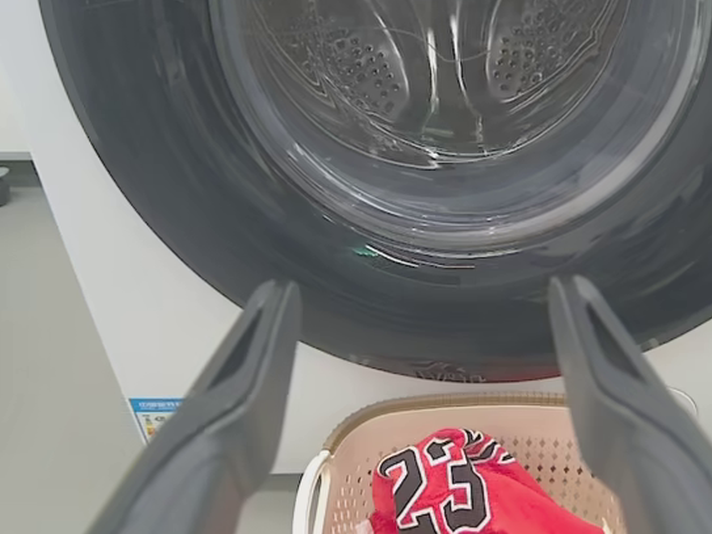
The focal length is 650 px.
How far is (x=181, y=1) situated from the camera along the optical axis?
0.380 metres

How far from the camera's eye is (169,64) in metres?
0.395

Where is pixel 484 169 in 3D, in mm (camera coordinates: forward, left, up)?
(470, -96, 70)

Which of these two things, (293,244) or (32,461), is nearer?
(293,244)

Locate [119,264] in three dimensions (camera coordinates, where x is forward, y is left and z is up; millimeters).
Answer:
(501, 173, 2)

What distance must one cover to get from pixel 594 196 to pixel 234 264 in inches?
9.57

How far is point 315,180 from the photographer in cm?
46.1

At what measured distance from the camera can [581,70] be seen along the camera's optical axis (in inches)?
16.54

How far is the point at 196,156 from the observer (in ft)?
1.371

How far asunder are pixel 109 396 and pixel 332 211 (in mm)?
421

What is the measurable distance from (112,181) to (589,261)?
32.5 cm

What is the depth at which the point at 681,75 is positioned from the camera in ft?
1.184

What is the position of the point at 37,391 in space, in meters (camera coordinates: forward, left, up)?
(0.765, 0.347, -0.135)

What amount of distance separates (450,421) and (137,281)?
271 mm

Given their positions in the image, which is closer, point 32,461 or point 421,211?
point 421,211

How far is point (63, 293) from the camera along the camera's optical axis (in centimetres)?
89.6

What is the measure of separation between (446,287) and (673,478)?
14.71 inches

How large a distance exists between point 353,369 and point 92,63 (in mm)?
305

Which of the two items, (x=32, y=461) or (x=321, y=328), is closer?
(x=321, y=328)

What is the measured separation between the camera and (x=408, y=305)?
449 millimetres

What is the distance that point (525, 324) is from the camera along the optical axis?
0.438m
